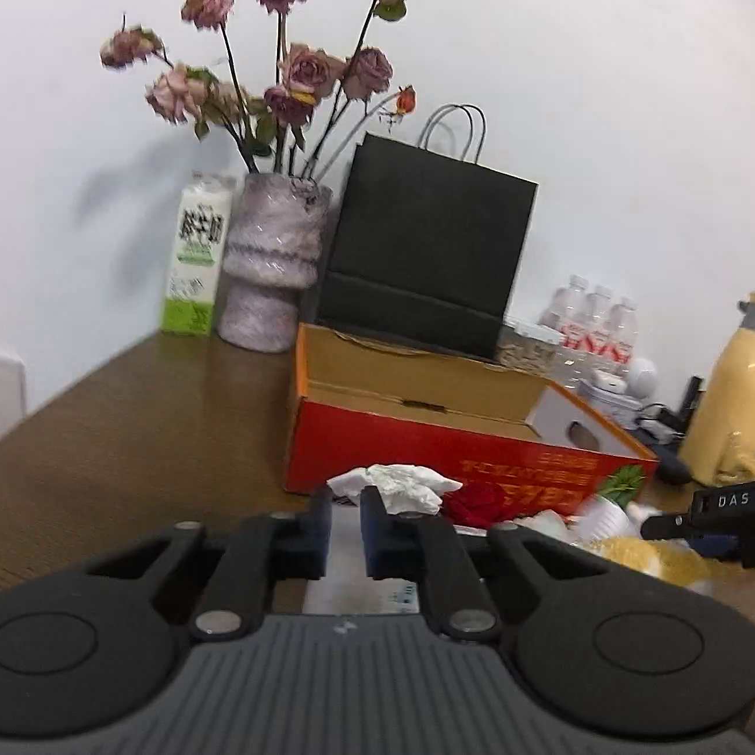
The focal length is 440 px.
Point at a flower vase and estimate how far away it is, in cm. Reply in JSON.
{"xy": [274, 237], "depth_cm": 52.3}
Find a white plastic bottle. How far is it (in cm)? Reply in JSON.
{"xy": [623, 326], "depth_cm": 66.7}
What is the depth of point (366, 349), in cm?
49.2
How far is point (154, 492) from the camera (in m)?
0.257
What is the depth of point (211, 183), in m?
0.537
